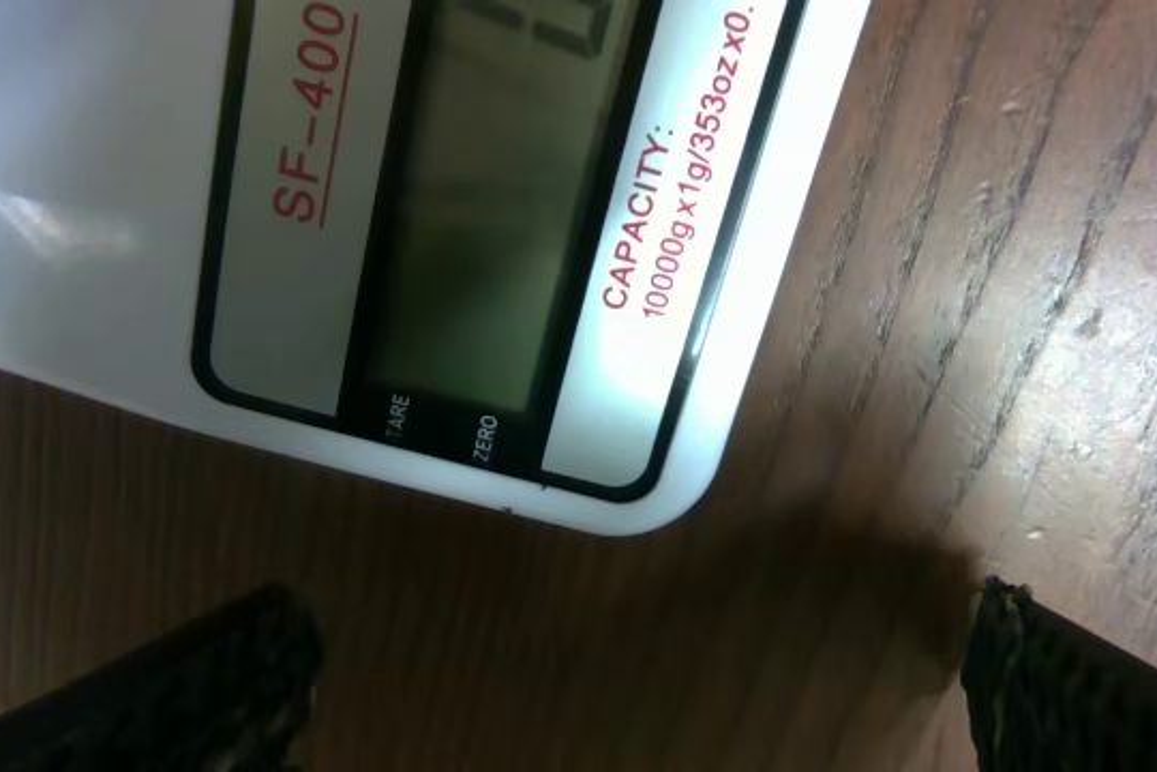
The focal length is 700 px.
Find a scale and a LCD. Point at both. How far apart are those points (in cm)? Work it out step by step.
Scale: at (378, 234), depth ≈ 7.6 cm
LCD: at (526, 56), depth ≈ 7.2 cm
Offset in the image plane ≈ 2.4 cm
Depth offset = 7.6 − 7.2 = 0.4 cm
Total distance = √(offset in the image plane² + depth offset²) = √(2.4² + 0.4²) = 2.4 cm
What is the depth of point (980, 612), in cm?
9.9
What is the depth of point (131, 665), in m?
0.069
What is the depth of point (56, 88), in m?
0.071
